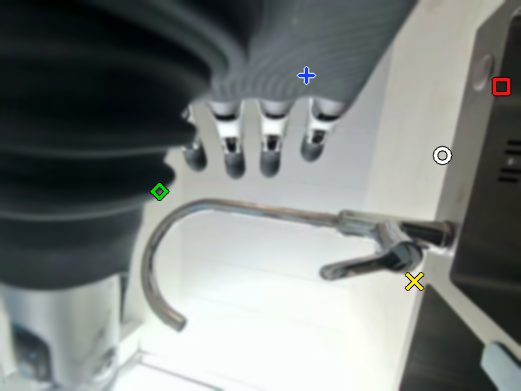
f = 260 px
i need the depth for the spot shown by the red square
274 millimetres
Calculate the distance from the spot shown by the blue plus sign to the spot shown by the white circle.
447 millimetres
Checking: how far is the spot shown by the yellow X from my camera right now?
451 millimetres
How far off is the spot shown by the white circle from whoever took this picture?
412 millimetres
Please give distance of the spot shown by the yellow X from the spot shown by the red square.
316 millimetres
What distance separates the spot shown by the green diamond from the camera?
65 millimetres
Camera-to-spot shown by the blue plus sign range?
78 millimetres
